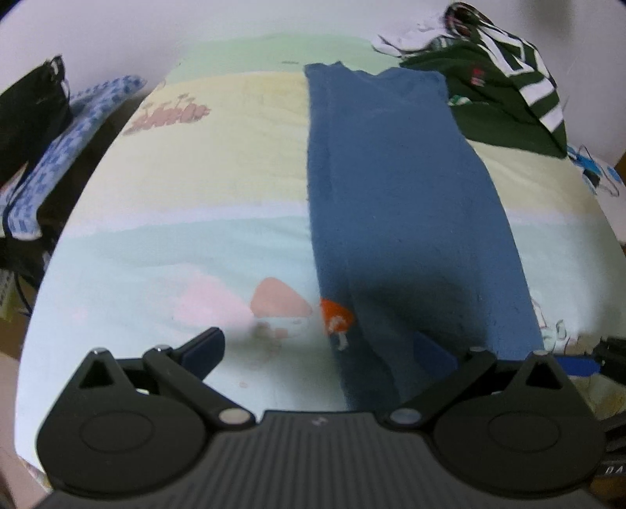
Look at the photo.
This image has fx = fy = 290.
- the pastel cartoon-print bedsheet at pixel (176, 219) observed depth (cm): 23.5
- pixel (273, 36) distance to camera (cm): 51.1
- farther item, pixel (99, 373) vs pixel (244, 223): pixel (244, 223)
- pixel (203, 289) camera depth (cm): 20.4
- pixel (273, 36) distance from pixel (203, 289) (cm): 61.3
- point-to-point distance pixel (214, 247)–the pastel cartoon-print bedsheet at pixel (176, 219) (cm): 5.1
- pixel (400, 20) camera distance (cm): 48.0
